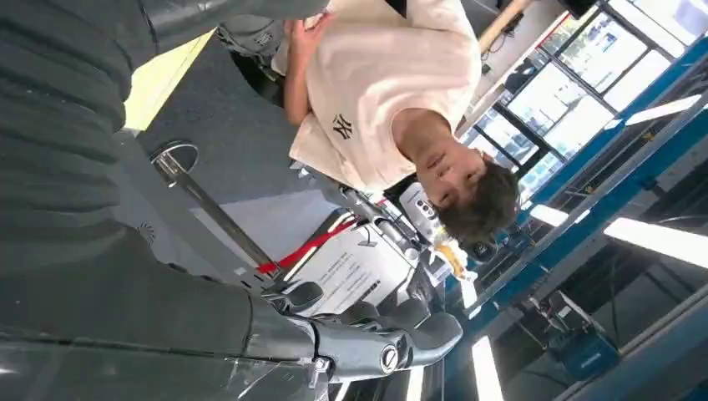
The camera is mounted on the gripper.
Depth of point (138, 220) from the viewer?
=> Approx. 140.6 centimeters
